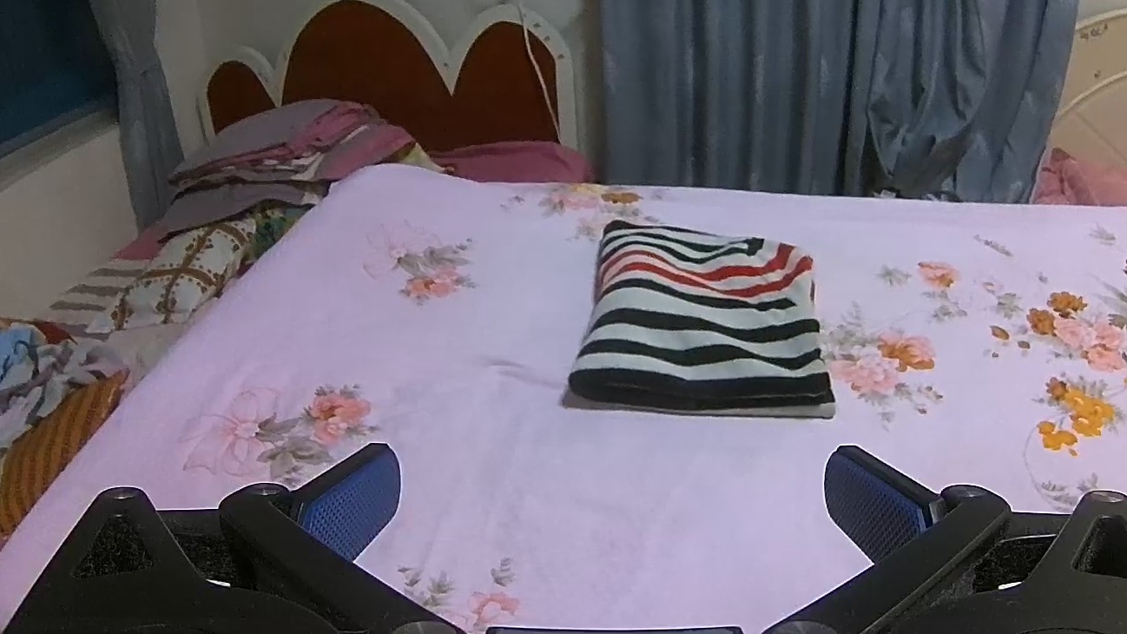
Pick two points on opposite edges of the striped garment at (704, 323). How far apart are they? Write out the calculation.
Real span: about 20.3 cm
Edge pixels: (591, 311), (821, 337)
Apparent span = sqrt((821 - 591)^2 + (337 - 311)^2) = 231 px
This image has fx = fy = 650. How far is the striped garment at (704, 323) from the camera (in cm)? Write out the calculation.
Depth = focal length * real span / apparent span = 650 * 20.3 / 231 = 57.1 cm
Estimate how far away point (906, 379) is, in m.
0.521
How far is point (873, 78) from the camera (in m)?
1.682
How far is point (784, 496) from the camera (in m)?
0.419
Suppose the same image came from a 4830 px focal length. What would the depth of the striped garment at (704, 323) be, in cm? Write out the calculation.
Depth = focal length * real span / apparent span = 4830 * 20.3 / 231 = 424.5 cm
